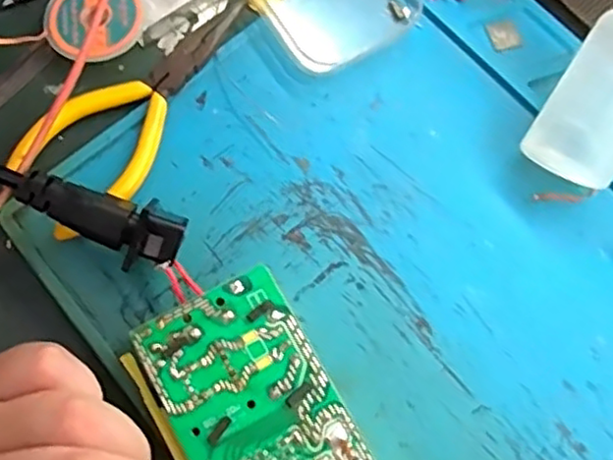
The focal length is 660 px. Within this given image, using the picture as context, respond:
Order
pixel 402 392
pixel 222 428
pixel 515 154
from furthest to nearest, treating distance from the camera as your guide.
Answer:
pixel 515 154 → pixel 402 392 → pixel 222 428

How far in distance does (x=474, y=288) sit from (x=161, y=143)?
0.460ft

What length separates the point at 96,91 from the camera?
26.9 cm

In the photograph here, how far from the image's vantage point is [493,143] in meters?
0.30

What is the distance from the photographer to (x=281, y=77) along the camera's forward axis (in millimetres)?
293

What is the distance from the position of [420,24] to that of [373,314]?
0.13 m

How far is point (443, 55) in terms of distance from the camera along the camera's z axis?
305mm

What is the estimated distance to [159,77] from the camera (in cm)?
27.3

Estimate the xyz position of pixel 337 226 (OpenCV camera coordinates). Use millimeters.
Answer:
(11, -2, 282)

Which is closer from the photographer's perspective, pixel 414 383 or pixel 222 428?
pixel 222 428

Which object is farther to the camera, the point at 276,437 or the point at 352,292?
the point at 352,292

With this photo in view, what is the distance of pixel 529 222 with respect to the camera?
29.6 cm

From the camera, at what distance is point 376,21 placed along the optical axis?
0.30 meters

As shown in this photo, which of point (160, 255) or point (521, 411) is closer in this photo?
point (160, 255)

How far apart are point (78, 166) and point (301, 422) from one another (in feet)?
0.44

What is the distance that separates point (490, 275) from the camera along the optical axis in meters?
0.29

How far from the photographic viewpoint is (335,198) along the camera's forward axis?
285 millimetres

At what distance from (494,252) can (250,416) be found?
124 mm

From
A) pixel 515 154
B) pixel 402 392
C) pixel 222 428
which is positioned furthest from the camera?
pixel 515 154

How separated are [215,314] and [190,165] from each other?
6.9 centimetres

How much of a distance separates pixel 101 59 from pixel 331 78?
10.1 cm

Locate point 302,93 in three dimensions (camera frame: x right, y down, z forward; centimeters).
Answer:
(-0.3, -6.0, 29.3)

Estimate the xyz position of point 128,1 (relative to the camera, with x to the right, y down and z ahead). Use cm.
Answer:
(-7.8, -10.1, 27.7)
